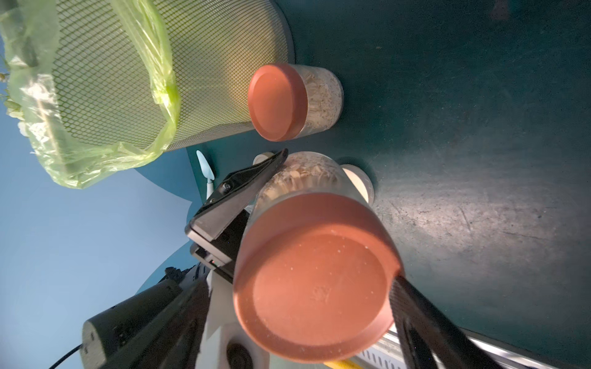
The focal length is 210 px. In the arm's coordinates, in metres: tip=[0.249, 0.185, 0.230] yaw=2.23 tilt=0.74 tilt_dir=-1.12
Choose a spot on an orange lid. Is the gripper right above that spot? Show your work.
Orange lid: pixel (316, 280)
Where the gripper would land: (297, 290)
Offset right in the picture ~ 0.007 m
Offset up in the picture ~ 0.006 m
Picture right, in the arm's axes = (cos(yaw), sin(yaw)) = (cos(2.23), sin(2.23)) = (-0.612, 0.790)
Picture up, in the arm's axes = (-sin(yaw), cos(yaw)) = (-0.790, -0.612)
Move = offset right * picture right + offset up * picture up = 0.007 * (-0.612, 0.790) + 0.006 * (-0.790, -0.612) = (-0.009, 0.002) m
New position = tip + move = (0.249, 0.185) + (-0.009, 0.002) = (0.240, 0.187) m
Distance to move = sqrt((-0.009)**2 + 0.002**2) = 0.009 m
Lined up (within 0.02 m)? 0.009 < 0.02, so yes
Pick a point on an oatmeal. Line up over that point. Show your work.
Oatmeal: pixel (300, 174)
Where the gripper would land: (297, 290)
Offset right in the picture ~ -0.028 m
Offset up in the picture ~ 0.037 m
Picture right, in the arm's axes = (cos(yaw), sin(yaw)) = (cos(2.23), sin(2.23)) = (-0.612, 0.790)
Picture up, in the arm's axes = (-sin(yaw), cos(yaw)) = (-0.790, -0.612)
Move = offset right * picture right + offset up * picture up = -0.028 * (-0.612, 0.790) + 0.037 * (-0.790, -0.612) = (-0.012, -0.045) m
New position = tip + move = (0.249, 0.185) + (-0.012, -0.045) = (0.237, 0.140) m
Distance to move = sqrt((-0.012)**2 + (-0.045)**2) = 0.047 m
Already lined up (within 0.02 m)? 0.047 >= 0.02, so no
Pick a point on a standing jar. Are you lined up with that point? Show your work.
Standing jar: pixel (319, 99)
Where the gripper would land: (297, 290)
Offset right in the picture ~ -0.103 m (as if seen from straight overhead; perspective puts the point's pixel right of the landing spot)
Offset up in the picture ~ 0.077 m
Picture right, in the arm's axes = (cos(yaw), sin(yaw)) = (cos(2.23), sin(2.23)) = (-0.612, 0.790)
Picture up, in the arm's axes = (-sin(yaw), cos(yaw)) = (-0.790, -0.612)
Move = offset right * picture right + offset up * picture up = -0.103 * (-0.612, 0.790) + 0.077 * (-0.790, -0.612) = (0.002, -0.128) m
New position = tip + move = (0.249, 0.185) + (0.002, -0.128) = (0.251, 0.057) m
Distance to move = sqrt(0.002**2 + (-0.128)**2) = 0.128 m
Lined up (within 0.02 m)? 0.128 >= 0.02, so no
